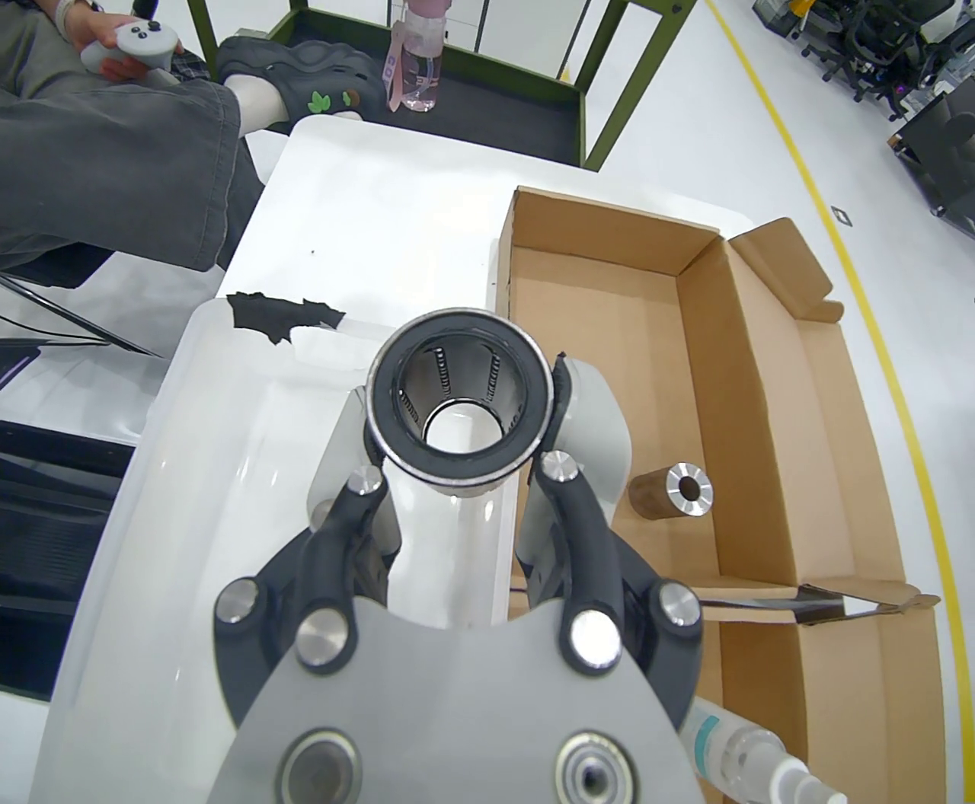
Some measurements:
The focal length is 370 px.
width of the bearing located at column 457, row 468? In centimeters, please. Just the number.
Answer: 5.5
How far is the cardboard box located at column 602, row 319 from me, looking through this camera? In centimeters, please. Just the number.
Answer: 36.4
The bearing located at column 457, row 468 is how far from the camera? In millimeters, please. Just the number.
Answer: 103
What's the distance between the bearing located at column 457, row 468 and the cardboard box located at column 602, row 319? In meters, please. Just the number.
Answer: 0.307
